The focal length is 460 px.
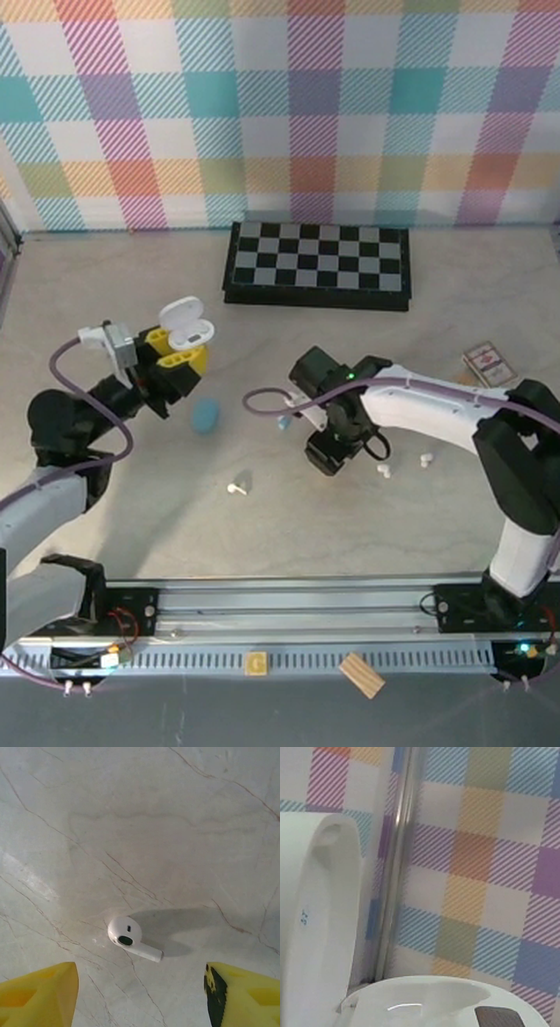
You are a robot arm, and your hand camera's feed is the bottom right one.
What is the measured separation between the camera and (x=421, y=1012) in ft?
0.26

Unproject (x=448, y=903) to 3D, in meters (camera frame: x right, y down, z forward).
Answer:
(0.059, 0.034, 0.928)

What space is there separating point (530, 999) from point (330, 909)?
81.4 centimetres

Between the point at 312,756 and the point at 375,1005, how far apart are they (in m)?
0.71

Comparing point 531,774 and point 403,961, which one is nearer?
point 531,774

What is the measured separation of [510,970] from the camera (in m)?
0.86

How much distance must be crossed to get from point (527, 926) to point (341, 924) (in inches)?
30.79

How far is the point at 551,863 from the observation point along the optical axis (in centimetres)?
81.6

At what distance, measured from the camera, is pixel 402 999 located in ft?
0.27

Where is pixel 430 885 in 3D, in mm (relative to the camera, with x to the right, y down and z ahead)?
(24, -3, 947)

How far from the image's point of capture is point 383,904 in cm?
97.4

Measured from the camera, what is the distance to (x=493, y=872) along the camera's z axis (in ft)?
2.87

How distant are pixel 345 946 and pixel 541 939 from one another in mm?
777

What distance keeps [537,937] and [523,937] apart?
2.7 cm

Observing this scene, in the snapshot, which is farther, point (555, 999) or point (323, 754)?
point (555, 999)

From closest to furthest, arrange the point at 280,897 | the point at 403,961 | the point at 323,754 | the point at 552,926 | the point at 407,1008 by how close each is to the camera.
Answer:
the point at 280,897 < the point at 407,1008 < the point at 323,754 < the point at 552,926 < the point at 403,961

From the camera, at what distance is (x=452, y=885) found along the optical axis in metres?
0.92

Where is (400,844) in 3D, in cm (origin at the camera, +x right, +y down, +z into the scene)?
(-3.8, -8.7, 94.8)

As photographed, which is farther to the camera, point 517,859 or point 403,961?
point 403,961

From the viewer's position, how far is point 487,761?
0.87m

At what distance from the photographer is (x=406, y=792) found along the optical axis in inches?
36.67

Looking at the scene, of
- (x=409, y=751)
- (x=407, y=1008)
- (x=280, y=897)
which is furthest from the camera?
(x=409, y=751)

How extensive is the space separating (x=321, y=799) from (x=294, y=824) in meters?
0.73
